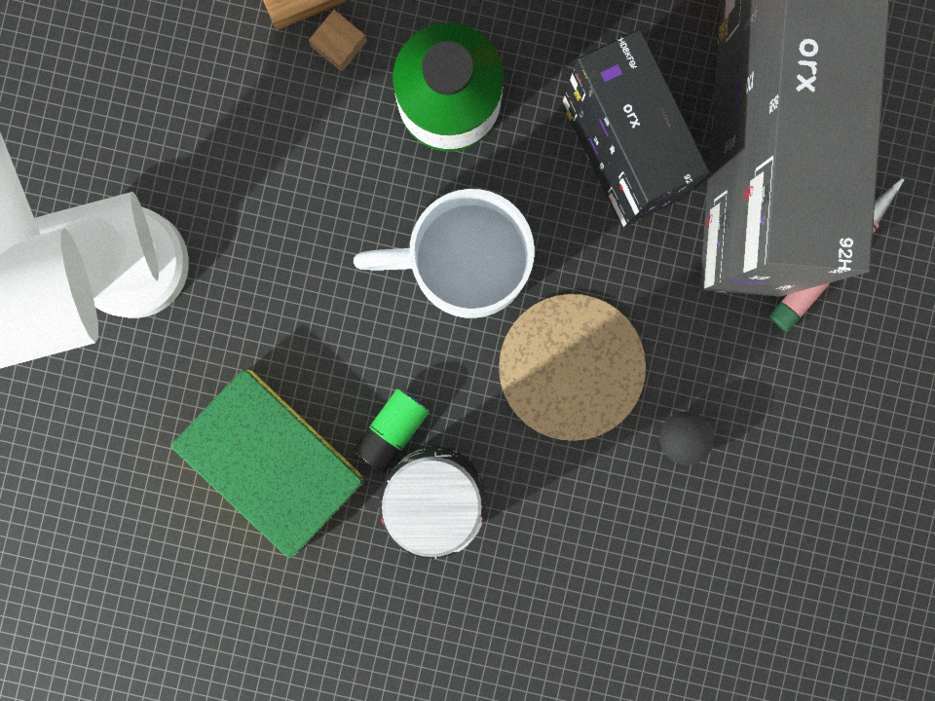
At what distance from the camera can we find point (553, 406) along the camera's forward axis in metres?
1.302

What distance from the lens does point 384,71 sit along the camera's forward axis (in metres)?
1.310

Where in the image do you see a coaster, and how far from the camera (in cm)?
[572,367], 130.3 cm

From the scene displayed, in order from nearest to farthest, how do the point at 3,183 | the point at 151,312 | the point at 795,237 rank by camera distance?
1. the point at 3,183
2. the point at 795,237
3. the point at 151,312

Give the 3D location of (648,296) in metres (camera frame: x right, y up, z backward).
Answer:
(0.119, 0.036, -1.307)

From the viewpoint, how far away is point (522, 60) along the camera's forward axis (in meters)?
1.310

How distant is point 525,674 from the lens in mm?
1303

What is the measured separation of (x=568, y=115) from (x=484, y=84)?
120 mm

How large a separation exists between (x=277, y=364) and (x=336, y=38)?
216 mm

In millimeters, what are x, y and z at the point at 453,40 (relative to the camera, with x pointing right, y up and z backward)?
(-8, 186, -1194)

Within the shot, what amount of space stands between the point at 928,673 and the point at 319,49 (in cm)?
57.0

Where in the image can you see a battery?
(391, 430)

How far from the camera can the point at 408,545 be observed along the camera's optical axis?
1.170 meters

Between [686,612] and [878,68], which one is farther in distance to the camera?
[686,612]

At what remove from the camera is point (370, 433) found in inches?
50.55

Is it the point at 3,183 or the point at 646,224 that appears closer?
the point at 3,183

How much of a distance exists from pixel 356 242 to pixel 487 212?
88mm

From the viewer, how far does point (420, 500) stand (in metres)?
1.170

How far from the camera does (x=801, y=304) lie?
1.291 metres
